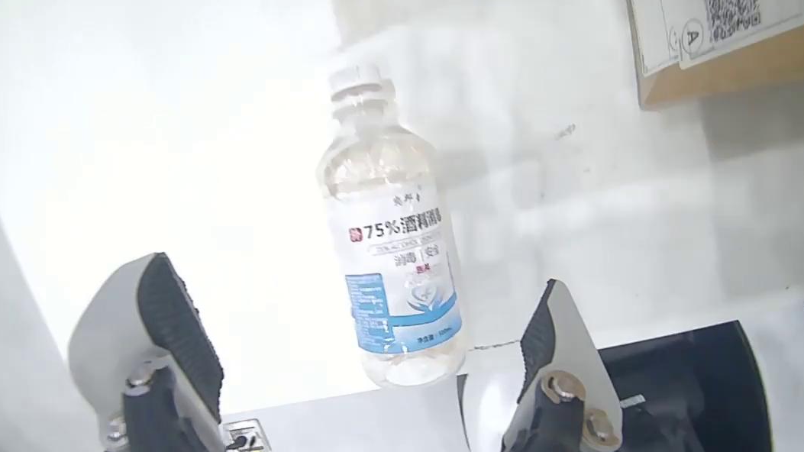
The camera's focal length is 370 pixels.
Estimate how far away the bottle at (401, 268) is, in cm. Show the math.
Real size ≈ 17.3 cm
Opposite edges: (352, 67), (429, 382)
Apparent size = √((429 − 352)² + (382 − 67)²) = 324 px
Distance from the camera = focal length × real size / apparent size = 370 × 17.3 / 324 = 19.8 cm
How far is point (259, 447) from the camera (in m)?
1.062
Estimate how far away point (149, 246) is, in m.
0.272
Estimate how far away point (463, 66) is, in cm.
21.6
